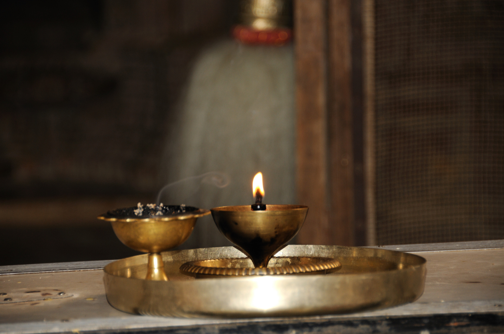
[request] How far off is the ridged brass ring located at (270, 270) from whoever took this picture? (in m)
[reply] 0.558
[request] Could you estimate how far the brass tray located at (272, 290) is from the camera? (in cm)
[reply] 50.6
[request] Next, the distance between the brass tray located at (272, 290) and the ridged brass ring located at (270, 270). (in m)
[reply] 0.053
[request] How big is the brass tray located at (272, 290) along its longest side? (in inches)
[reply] 8.8
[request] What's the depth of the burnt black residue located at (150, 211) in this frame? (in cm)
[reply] 59.1
